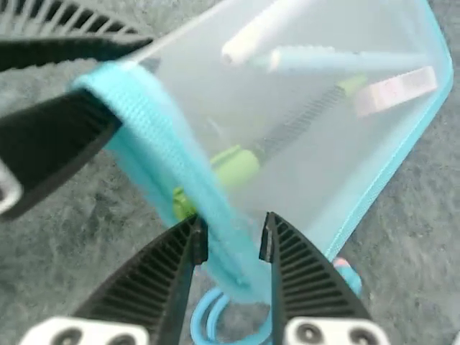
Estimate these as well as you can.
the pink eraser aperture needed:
1.8 centimeters
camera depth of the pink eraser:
21.8 centimeters
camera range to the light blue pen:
20.2 centimeters
